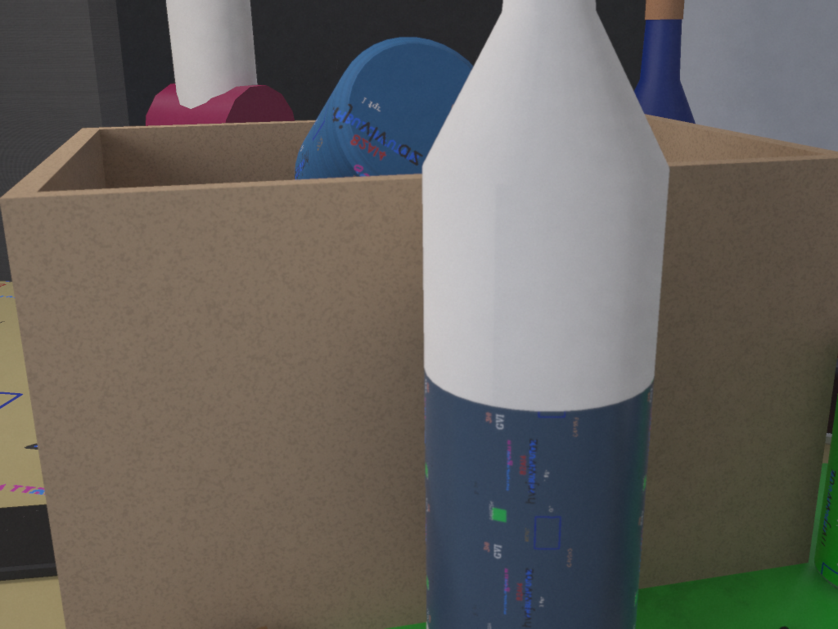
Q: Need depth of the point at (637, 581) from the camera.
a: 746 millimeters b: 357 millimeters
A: b
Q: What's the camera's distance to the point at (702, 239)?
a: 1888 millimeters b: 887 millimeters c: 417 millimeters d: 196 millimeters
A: c
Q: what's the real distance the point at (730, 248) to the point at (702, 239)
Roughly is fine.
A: 16 millimeters
